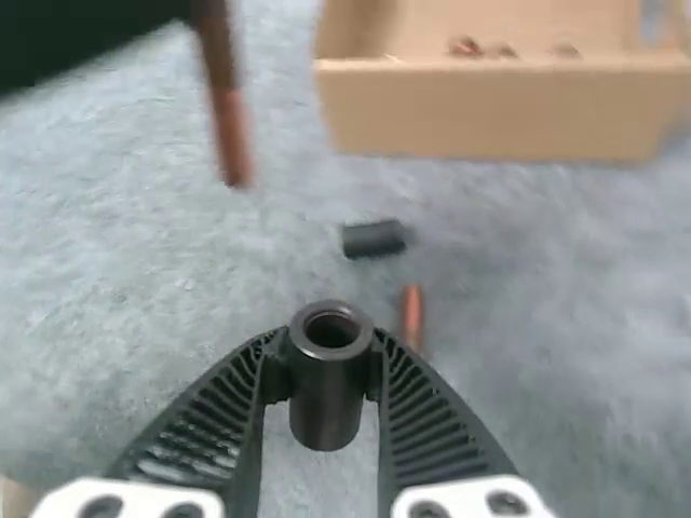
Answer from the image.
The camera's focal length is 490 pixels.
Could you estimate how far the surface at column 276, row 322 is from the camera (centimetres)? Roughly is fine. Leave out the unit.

26

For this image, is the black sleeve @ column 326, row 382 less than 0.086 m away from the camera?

No.

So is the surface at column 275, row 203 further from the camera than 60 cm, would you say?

No.

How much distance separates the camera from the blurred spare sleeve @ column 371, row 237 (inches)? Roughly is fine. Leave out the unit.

10

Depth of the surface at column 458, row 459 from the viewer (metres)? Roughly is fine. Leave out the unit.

0.09

